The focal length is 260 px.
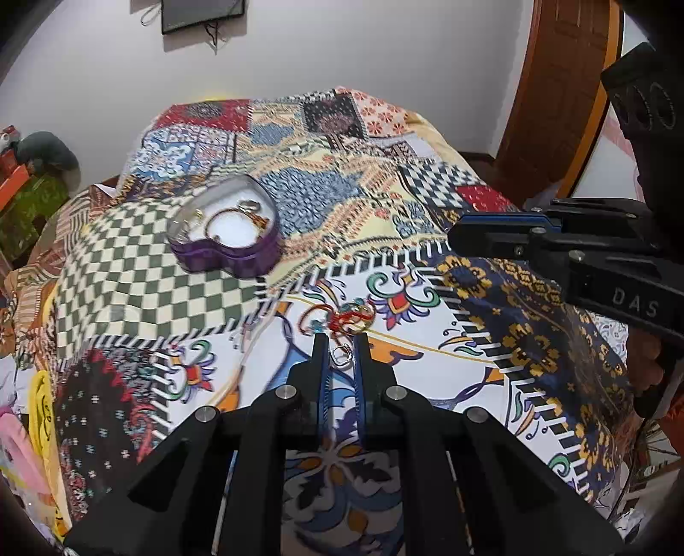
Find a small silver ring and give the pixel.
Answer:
(341, 355)

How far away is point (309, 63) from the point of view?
101.7 cm

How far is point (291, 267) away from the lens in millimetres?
190

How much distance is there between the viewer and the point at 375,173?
0.853 ft

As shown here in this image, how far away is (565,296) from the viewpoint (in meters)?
0.071

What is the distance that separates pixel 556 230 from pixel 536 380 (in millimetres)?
79

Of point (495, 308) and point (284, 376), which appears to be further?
point (495, 308)

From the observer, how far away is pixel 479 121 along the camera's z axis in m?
1.574

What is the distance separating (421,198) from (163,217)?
276 millimetres

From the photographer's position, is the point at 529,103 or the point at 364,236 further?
the point at 529,103

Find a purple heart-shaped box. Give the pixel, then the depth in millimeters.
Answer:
(225, 233), 197 millimeters

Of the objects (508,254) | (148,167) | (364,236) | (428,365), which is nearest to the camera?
(508,254)

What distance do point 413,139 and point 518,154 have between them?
1.585 metres

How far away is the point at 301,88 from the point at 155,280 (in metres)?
1.361

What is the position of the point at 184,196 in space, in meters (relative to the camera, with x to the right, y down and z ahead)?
(-0.178, -0.088, 0.247)

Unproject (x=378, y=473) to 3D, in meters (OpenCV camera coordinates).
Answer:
(0.015, 0.081, 0.085)

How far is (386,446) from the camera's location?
6.6 centimetres

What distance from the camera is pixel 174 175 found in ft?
1.167

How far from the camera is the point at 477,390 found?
0.365 feet

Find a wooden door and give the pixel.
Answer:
(560, 86)
